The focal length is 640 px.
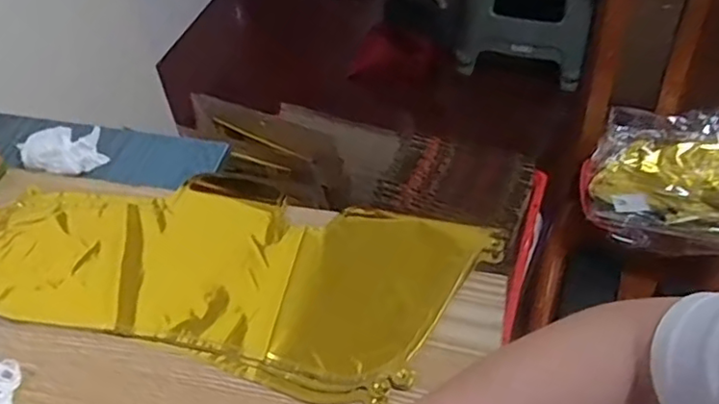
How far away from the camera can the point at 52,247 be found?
0.53m

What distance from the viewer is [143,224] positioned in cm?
54.8

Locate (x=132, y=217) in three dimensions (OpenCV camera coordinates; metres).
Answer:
(-0.194, 0.014, 0.550)

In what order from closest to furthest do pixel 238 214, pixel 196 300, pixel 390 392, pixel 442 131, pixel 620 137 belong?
pixel 390 392, pixel 196 300, pixel 238 214, pixel 620 137, pixel 442 131

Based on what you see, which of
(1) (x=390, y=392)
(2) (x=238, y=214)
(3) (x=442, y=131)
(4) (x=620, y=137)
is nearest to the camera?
(1) (x=390, y=392)

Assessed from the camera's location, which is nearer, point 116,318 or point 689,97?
point 116,318

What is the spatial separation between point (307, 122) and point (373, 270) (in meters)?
0.57

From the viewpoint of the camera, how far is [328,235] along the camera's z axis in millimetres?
513

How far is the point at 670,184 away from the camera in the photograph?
94.1 centimetres

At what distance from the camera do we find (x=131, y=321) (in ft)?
1.59

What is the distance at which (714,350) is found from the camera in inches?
13.42

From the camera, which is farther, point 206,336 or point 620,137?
point 620,137

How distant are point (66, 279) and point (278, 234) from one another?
17.0cm

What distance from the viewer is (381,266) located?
1.651 ft

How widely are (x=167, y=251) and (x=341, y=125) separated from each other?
1.714 feet

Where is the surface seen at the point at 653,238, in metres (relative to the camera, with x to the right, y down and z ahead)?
(0.405, 0.050, 0.863)

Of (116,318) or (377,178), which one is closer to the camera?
(116,318)

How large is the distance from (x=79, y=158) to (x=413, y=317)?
36.0 cm

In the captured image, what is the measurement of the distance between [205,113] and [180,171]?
0.19 metres

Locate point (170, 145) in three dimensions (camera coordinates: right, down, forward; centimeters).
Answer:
(-18.8, -5.6, 64.2)

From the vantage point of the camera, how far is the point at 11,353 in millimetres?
477

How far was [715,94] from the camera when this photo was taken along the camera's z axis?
109.0 cm

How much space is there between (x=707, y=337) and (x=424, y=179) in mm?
566
